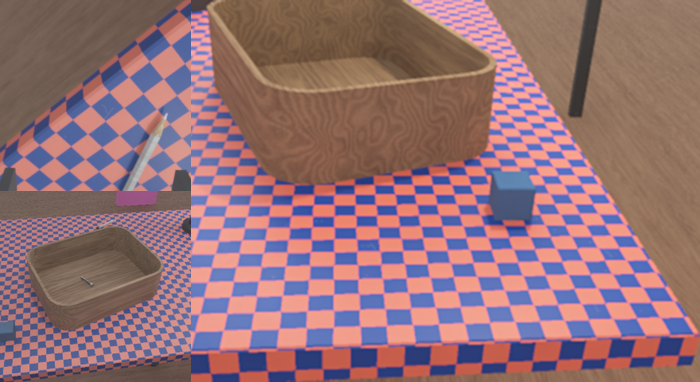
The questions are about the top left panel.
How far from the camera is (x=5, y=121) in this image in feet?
4.07

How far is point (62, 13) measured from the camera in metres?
1.07

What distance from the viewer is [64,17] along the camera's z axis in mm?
1079

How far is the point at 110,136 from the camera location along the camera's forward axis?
25.6 centimetres

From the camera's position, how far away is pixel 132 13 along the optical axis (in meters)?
1.09

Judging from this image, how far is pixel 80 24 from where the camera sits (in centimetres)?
109.4
